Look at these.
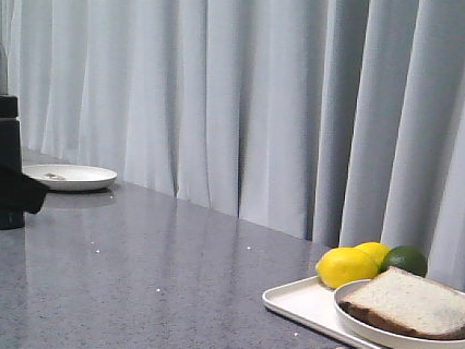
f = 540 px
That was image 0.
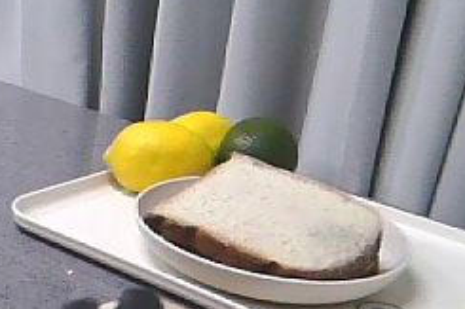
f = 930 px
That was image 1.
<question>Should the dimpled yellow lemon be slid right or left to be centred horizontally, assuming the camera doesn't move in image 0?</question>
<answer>Left.</answer>
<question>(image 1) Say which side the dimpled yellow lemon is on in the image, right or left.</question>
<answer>Left.</answer>
